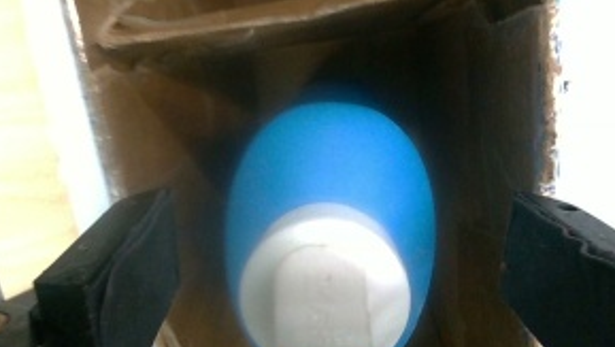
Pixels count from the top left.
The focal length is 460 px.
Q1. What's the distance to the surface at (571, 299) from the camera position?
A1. 7.7 centimeters

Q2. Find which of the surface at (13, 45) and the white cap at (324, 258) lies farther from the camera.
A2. the surface at (13, 45)

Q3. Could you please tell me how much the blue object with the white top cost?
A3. Sorry, the photo can't show its price.

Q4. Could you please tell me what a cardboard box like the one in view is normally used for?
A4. It is normally used for storing or carrying things.

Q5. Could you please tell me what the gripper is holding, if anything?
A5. It doesn't appear to be holding anything.

